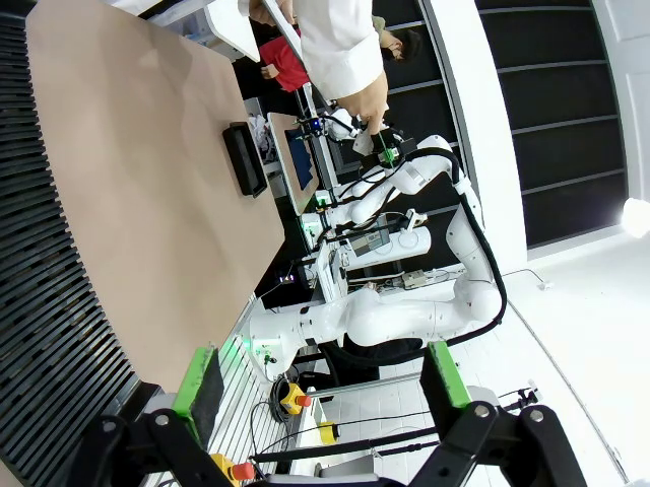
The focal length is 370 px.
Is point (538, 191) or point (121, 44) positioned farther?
point (538, 191)

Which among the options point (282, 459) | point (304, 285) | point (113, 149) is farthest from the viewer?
point (304, 285)

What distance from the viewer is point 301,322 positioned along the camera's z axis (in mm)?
1023

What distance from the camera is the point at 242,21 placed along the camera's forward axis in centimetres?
125.2

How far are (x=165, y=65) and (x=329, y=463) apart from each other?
138.7cm

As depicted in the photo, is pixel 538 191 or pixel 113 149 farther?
pixel 538 191

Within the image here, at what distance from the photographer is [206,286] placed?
0.589 meters

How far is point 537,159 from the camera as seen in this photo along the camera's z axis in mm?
4509

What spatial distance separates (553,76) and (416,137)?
2.219m

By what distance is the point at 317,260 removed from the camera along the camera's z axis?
2160mm

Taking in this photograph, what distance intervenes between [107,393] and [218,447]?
0.541 m

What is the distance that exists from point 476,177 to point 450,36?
1.888 m

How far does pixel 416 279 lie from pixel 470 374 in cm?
192.7

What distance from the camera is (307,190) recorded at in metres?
2.348

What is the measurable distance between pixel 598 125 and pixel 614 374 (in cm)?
368.6

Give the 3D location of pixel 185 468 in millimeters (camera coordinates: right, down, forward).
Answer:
(-38, 60, 84)

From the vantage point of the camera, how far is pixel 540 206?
4770 mm

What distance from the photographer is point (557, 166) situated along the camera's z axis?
450.3 centimetres

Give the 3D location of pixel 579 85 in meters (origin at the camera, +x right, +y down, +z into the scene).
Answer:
(3.625, -2.325, 3.974)

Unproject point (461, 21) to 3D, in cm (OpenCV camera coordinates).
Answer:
(170.9, -283.9, 376.3)

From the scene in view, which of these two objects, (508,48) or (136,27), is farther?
(508,48)

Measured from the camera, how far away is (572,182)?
14.938ft

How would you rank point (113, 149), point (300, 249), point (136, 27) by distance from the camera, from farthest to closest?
point (300, 249)
point (136, 27)
point (113, 149)
